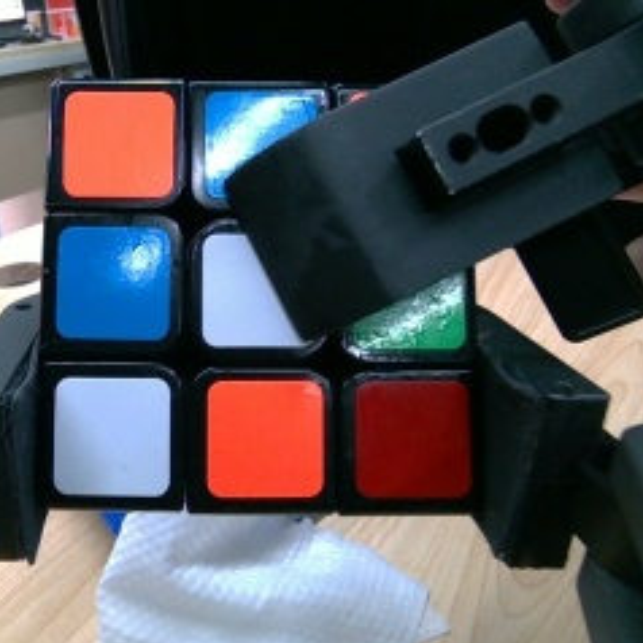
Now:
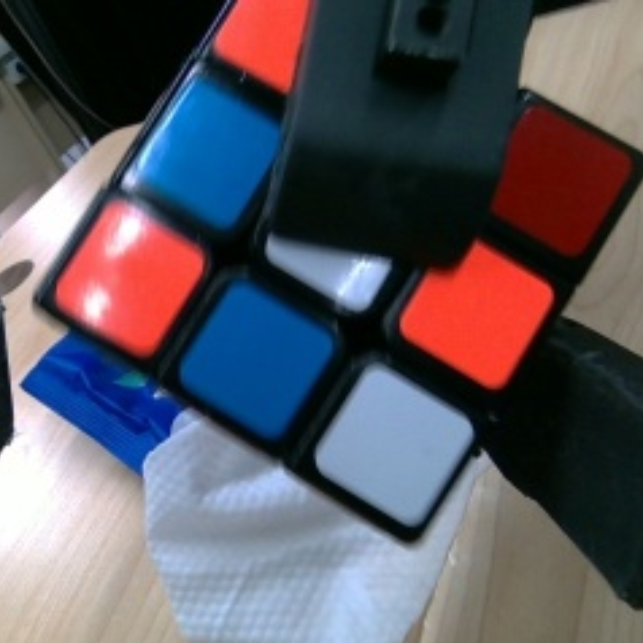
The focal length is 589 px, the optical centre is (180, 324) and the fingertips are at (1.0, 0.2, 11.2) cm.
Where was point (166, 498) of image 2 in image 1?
[138, 556]
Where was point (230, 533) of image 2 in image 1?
[181, 611]
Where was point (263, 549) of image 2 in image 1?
[204, 638]
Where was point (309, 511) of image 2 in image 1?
[258, 620]
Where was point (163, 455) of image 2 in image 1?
[152, 516]
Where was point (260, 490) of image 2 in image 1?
[224, 582]
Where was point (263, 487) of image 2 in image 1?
[227, 581]
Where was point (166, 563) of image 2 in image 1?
[109, 616]
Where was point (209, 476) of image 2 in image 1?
[184, 551]
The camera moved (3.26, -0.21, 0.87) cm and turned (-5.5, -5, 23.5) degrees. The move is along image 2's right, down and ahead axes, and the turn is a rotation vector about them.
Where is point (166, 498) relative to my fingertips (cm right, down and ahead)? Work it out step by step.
In image 1: (138, 556)
Lens distortion: small
Corrected for the turn = (138, 556) rotated by (5.5, 5, -23.5) degrees = (271, 482)
Shift in x = 271 - 166 = 105 px
Pixels from centre = 271 - 180 = 91 px
Depth = (focal length × move right - pixels from centre × move ahead) / shift = (589 × 3.26 - 91 × 0.87) / 105 = (1920.14 - 79.17) / 105 = 1840.97 / 105 = 17.5 cm
Right of the camera = (x - centre x) × depth / focal length = (166 - 180) × 17.5 / 589 = -0.4 cm
Down from the camera = (y - centre y) × depth / focal length = (498 - 324) × 17.5 / 589 = 5.2 cm
Offset = (right, down, depth) - fingertips = (-0.4, 5.2, 17.5) - (1.0, 0.2, 11.2) = (-1.4, 5.0, 6.3) cm
Between the fingers? no
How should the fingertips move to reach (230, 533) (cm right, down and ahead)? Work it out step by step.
In image 1: (181, 611)
Lens distortion: small
Corrected for the turn = (181, 611) rotated by (5.5, 5, -23.5) degrees = (330, 515)
Shift in x = 330 - 230 = 100 px
Pixels from centre = 330 - 180 = 150 px
Depth = (focal length × move right - pixels from centre × move ahead) / shift = (589 × 3.26 - 150 × 0.87) / 100 = (1920.14 - 130.5) / 100 = 1789.64 / 100 = 17.9 cm
Right of the camera = (x - centre x) × depth / focal length = (230 - 180) × 17.9 / 589 = 1.5 cm
Down from the camera = (y - centre y) × depth / focal length = (533 - 324) × 17.9 / 589 = 6.4 cm
Offset = (right, down, depth) - fingertips = (1.5, 6.4, 17.9) - (1.0, 0.2, 11.2) = (0.5, 6.2, 6.7) cm
Between the fingers? no
